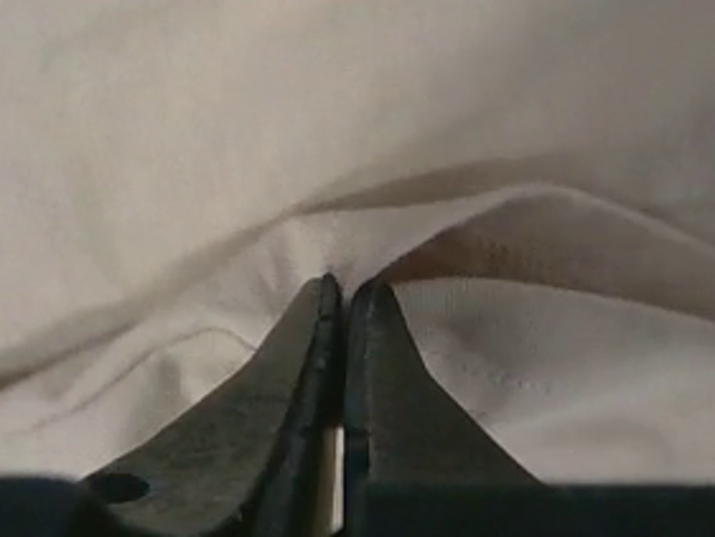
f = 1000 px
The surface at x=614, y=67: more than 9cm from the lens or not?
Yes.
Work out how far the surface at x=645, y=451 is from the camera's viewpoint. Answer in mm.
171mm from the camera.
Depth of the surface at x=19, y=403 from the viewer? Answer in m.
Estimated at 0.192m.
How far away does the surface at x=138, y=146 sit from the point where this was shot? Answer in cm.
About 16.8cm.
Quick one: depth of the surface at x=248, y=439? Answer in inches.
The depth is 3.5in.
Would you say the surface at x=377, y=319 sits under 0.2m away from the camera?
Yes.
